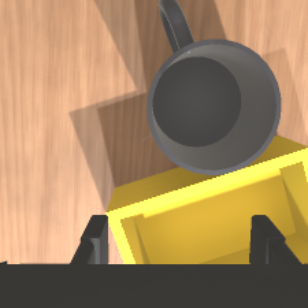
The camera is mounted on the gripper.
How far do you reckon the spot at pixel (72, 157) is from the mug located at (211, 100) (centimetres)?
12.4 centimetres.
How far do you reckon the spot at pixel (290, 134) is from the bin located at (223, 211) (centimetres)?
8.6 centimetres.
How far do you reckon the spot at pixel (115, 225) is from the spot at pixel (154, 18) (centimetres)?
16.0 centimetres.
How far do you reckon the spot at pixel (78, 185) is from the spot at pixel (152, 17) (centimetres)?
14.9 centimetres.
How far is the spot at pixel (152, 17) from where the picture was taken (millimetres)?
292 millimetres.
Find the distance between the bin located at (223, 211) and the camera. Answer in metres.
0.317 metres.
